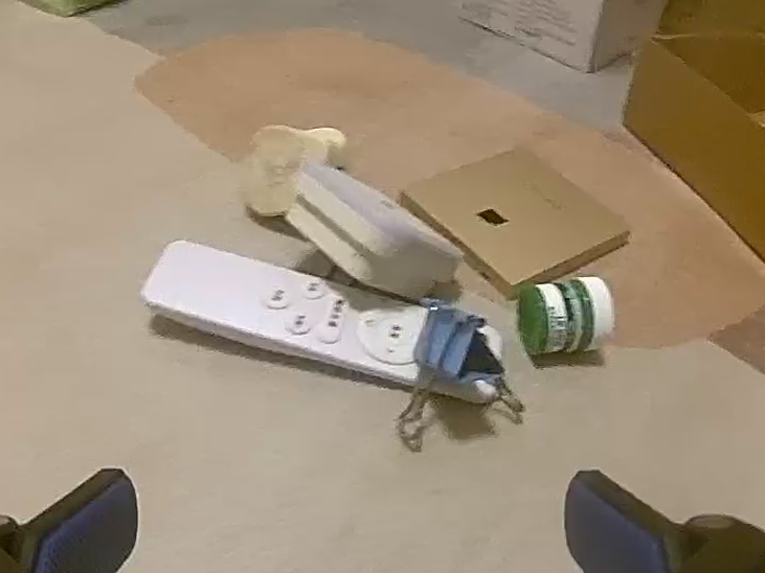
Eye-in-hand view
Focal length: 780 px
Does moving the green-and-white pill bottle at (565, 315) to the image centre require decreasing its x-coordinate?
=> Yes
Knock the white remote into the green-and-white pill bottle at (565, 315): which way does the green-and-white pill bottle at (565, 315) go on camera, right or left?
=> Right
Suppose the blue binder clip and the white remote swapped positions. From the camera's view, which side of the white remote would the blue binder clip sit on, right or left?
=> Left
